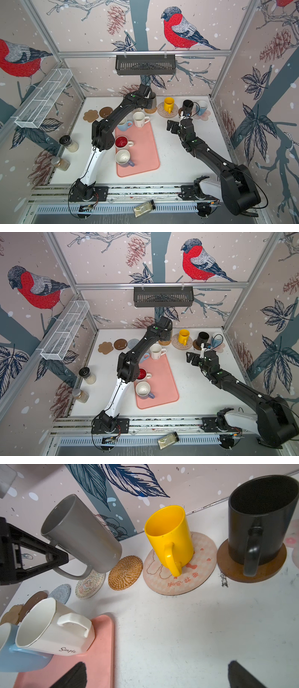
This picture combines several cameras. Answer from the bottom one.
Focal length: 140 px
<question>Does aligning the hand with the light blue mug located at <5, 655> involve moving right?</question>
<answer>No.</answer>
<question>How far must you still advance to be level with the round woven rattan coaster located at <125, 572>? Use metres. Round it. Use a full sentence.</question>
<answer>Counting only the direction the gripper points, the round woven rattan coaster located at <125, 572> is ahead of the jaw tips by 0.30 m.</answer>
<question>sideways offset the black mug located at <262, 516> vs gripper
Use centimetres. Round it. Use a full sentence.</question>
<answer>The TCP must translate sideways to align with the black mug located at <262, 516>, by 13 cm to the right.</answer>
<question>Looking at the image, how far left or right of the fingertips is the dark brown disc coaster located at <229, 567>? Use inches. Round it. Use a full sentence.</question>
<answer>Centering the tool tip on the dark brown disc coaster located at <229, 567> calls for a sideways translation of 5 in to the right.</answer>
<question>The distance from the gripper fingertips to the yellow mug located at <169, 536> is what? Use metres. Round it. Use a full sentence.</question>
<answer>The yellow mug located at <169, 536> sits 0.20 m from the gripper's fingertips.</answer>
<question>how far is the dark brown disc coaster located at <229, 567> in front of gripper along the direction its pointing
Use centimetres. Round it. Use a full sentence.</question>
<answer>In the gripper's forward direction, the gap from the tips to the dark brown disc coaster located at <229, 567> measures 19 cm.</answer>
